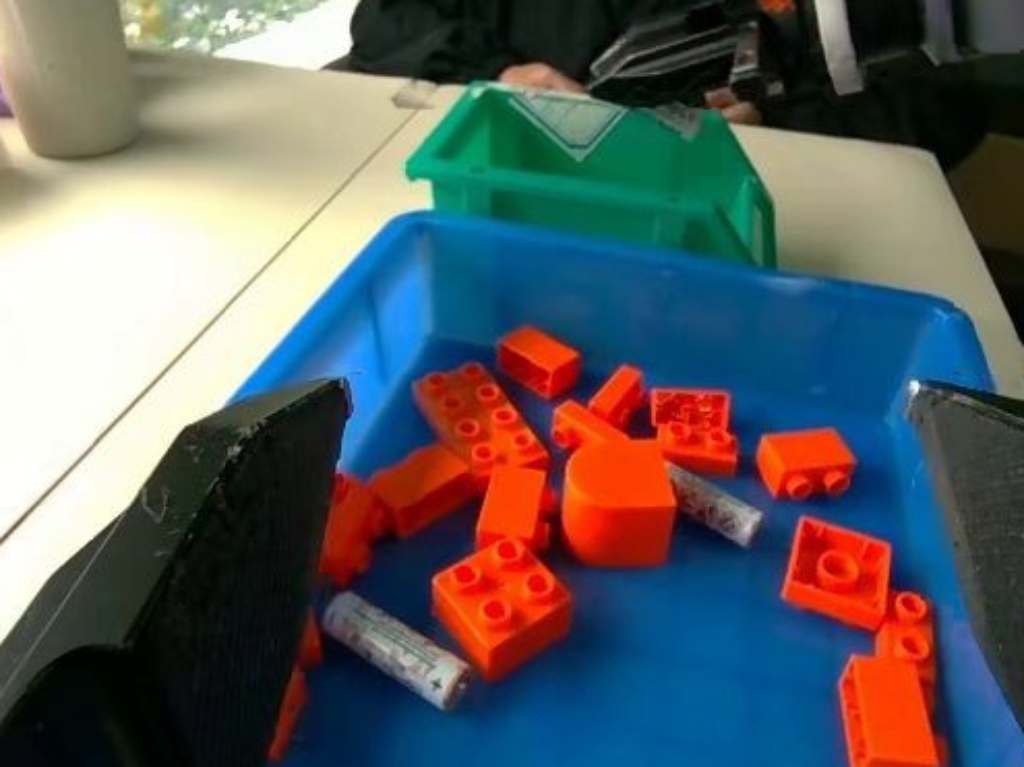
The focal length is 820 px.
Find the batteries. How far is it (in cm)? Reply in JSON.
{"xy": [396, 650], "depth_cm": 22.2}
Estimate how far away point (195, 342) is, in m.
0.359
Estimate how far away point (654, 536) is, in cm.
25.8
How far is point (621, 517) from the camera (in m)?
0.251
